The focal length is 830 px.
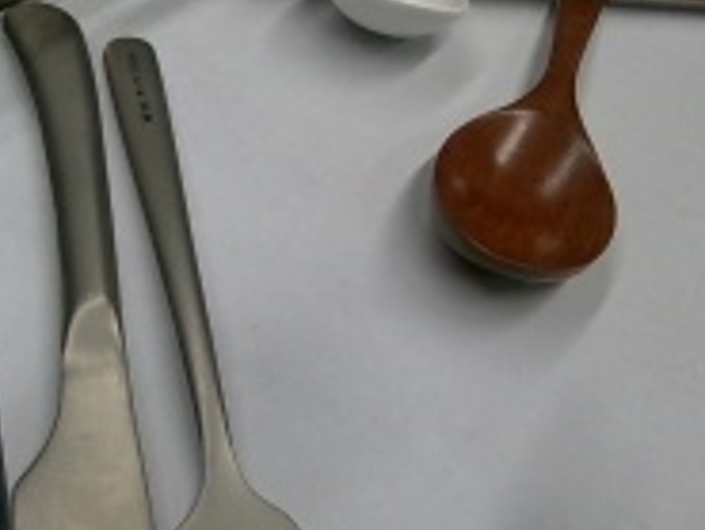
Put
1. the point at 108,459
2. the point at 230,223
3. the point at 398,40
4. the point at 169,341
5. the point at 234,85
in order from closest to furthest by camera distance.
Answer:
the point at 108,459 < the point at 169,341 < the point at 230,223 < the point at 234,85 < the point at 398,40

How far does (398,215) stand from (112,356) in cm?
7.4

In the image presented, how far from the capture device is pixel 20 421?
13.8 centimetres

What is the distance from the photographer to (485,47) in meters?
0.248

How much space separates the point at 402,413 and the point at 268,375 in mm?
26

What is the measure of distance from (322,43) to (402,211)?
0.067 metres

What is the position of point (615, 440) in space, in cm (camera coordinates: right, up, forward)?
(5.0, -3.4, 15.7)

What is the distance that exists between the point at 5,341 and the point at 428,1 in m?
0.152

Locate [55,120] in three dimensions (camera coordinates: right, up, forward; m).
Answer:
(-0.067, 0.032, 0.186)

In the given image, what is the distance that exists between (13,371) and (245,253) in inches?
2.08

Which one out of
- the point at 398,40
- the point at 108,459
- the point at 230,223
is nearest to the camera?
the point at 108,459

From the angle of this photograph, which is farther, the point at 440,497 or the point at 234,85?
the point at 234,85

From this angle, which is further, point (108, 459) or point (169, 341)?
point (169, 341)

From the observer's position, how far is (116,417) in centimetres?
14.0

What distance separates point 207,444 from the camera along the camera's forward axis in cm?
14.0

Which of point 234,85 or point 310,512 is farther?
point 234,85

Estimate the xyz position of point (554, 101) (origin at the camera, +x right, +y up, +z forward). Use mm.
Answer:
(51, 41, 215)

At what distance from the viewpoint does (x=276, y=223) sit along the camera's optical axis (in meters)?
0.182

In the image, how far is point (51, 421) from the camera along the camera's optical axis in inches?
5.48

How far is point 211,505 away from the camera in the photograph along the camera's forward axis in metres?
0.132

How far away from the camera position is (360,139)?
0.681ft

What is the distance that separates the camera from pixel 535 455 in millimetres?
152

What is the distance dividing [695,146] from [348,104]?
96mm
